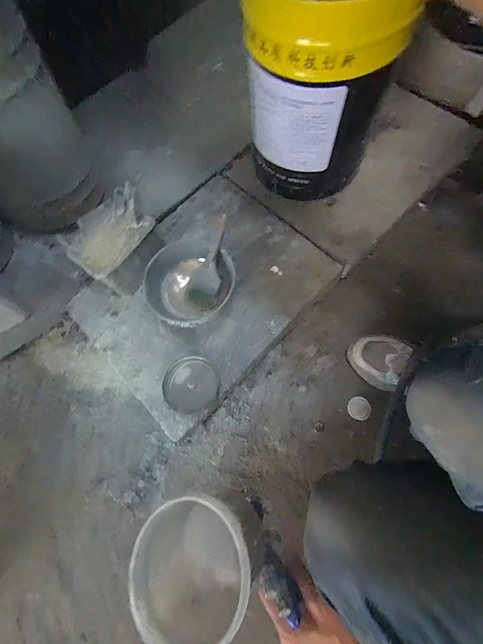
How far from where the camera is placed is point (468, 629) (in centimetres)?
19.8

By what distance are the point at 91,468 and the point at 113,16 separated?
3.649 feet

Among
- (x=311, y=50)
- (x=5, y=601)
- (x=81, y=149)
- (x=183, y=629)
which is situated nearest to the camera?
(x=183, y=629)

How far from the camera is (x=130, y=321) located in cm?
56.1

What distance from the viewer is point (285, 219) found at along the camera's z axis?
2.007ft

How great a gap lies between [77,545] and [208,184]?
0.805 metres

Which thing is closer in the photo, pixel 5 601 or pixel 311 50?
pixel 311 50

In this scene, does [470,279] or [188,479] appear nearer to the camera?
[188,479]

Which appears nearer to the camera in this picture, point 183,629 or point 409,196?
point 183,629

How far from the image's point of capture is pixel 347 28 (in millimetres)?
337

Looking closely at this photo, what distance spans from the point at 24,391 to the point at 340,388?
2.254ft

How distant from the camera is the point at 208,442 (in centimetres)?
54.2

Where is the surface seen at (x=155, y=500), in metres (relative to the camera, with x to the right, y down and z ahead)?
(-0.165, 0.341, 0.507)

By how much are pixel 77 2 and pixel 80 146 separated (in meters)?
0.369

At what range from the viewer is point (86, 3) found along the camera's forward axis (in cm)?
66.2

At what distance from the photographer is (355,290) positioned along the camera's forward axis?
60.5 cm

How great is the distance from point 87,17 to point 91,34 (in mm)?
32

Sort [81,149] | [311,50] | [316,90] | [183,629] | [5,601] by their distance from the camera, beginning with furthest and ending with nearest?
1. [81,149]
2. [5,601]
3. [316,90]
4. [311,50]
5. [183,629]

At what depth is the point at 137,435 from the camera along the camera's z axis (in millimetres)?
546

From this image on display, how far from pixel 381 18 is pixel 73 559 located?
0.957 meters

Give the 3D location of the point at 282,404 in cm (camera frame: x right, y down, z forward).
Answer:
(8.7, 17.3, 56.1)

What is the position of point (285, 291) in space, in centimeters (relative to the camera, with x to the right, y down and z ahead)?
(9.2, -6.4, 55.8)

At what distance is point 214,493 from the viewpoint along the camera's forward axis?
1.678 ft
